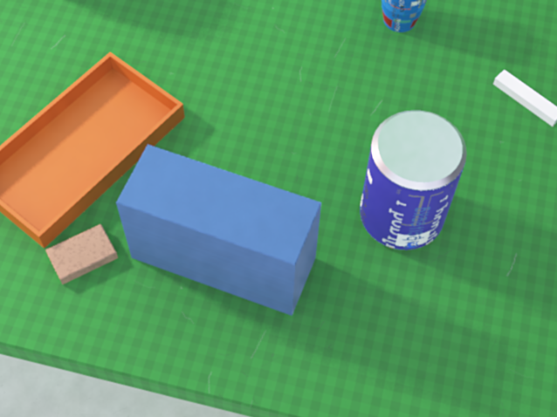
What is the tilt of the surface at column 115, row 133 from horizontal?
0 deg.
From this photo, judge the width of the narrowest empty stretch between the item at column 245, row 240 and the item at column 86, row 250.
0.01 m.
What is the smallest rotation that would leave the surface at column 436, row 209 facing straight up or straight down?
90 deg.
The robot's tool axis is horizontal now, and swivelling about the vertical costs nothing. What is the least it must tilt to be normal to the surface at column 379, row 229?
0 deg.
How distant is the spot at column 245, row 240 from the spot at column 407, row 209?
0.14 m.
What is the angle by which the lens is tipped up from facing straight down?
29 deg.
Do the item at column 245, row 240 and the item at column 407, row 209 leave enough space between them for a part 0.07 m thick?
No.
